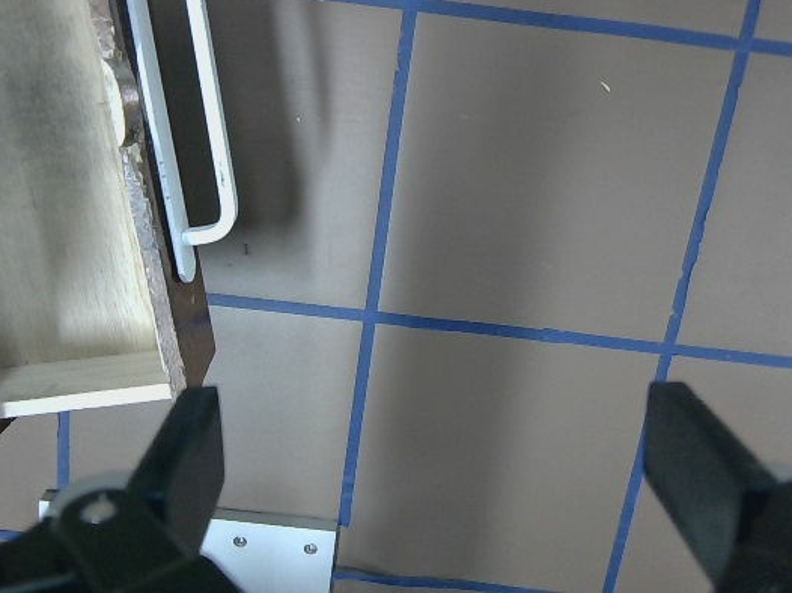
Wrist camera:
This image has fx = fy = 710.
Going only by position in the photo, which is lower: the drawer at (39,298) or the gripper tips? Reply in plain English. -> The gripper tips are lower in the photo.
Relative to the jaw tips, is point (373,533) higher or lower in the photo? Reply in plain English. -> Point (373,533) is lower in the photo.
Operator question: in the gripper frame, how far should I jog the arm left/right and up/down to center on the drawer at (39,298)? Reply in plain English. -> The sideways and vertical offset from the gripper's axis to the drawer at (39,298) is 219 mm left and 55 mm down.
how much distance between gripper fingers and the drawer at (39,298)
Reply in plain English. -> The separation between the fingertips and the drawer measures 334 mm.
